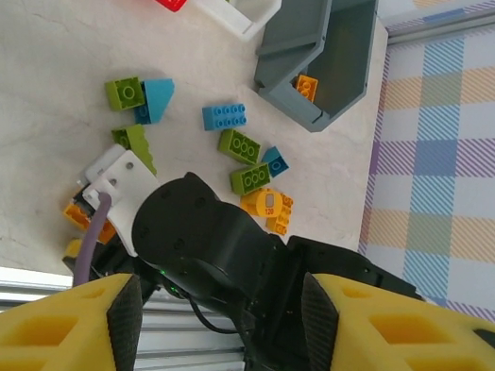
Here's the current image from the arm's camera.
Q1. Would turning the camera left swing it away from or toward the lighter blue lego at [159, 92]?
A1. toward

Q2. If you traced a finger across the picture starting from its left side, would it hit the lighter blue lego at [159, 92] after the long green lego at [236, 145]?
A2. no

